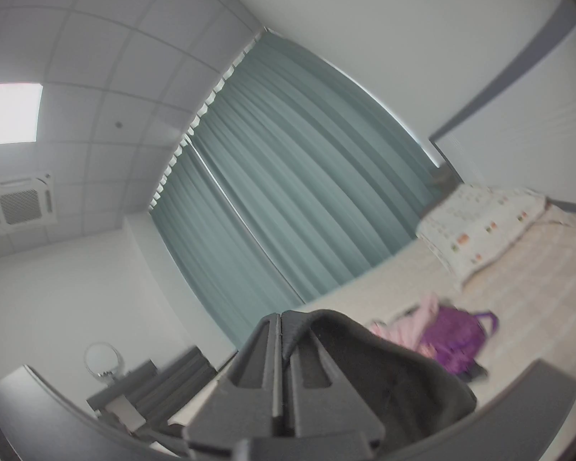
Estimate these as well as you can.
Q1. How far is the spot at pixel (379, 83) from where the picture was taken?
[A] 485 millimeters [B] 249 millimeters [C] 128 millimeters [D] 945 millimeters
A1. D

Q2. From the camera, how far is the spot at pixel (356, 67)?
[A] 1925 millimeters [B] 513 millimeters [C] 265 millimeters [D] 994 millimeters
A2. D

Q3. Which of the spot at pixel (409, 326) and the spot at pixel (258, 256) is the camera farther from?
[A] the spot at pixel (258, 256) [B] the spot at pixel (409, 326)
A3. A

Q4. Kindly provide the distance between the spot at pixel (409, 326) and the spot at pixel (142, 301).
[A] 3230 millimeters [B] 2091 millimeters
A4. A

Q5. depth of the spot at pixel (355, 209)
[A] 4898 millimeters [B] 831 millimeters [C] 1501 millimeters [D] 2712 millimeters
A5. C

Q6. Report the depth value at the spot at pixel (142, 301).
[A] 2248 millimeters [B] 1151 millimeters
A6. A

